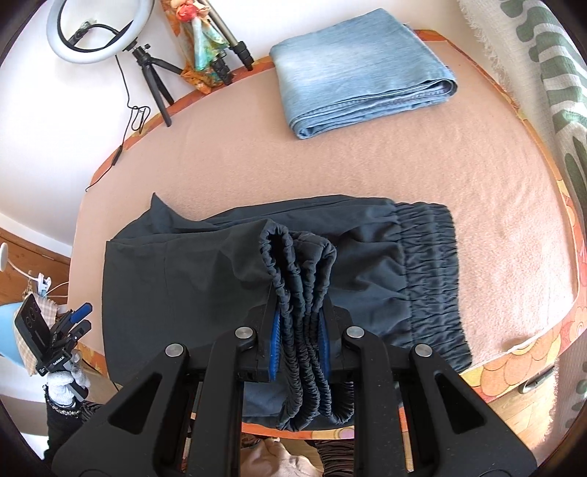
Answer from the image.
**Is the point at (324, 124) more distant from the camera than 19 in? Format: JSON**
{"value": false}

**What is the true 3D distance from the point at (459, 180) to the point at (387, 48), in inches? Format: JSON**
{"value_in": 9.1}

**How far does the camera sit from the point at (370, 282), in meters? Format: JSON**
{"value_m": 0.163}

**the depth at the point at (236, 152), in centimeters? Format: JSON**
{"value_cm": 30.6}

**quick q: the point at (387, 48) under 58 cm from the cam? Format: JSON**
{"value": true}

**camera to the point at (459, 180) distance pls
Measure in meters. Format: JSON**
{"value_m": 0.197}

